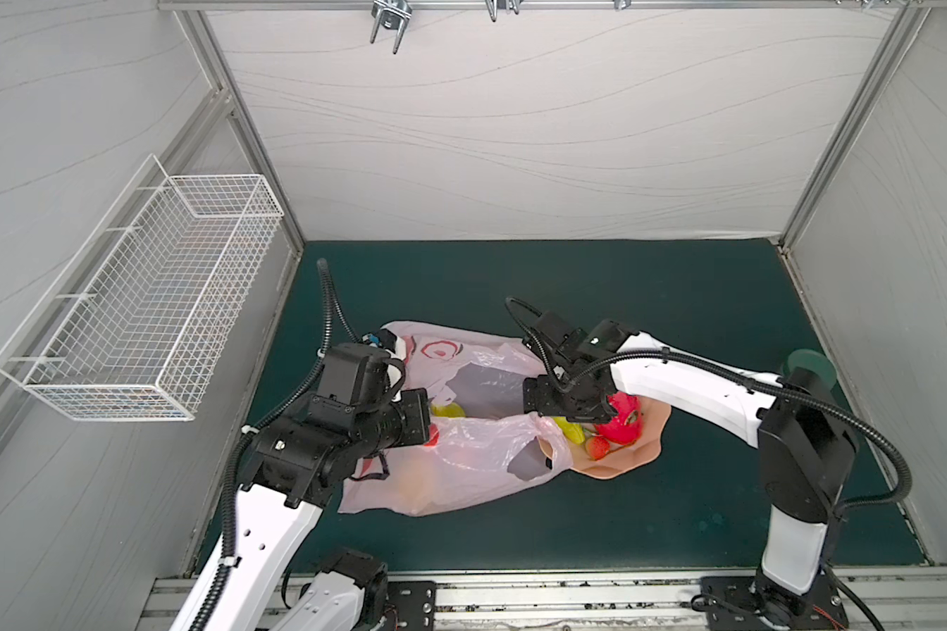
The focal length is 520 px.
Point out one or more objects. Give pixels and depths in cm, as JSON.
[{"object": "white wire basket", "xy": [140, 320], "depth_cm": 70.0}]
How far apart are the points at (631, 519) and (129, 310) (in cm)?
79.7
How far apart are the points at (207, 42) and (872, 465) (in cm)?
136.8
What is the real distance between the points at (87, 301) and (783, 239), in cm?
134.2
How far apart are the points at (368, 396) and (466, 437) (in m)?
0.213
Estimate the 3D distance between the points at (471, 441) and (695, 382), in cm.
33.2
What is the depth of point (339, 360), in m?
0.526
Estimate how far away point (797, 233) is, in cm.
124.0
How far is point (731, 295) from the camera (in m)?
1.156
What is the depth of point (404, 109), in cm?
100.6
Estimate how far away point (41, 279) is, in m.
0.599
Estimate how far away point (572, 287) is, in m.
1.168
